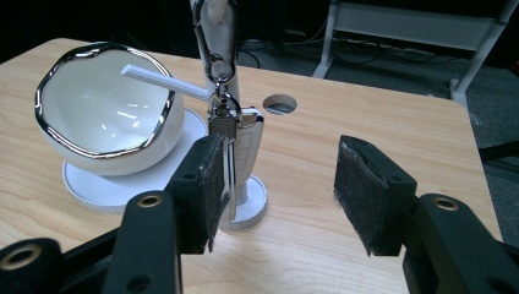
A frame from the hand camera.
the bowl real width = 13 centimeters
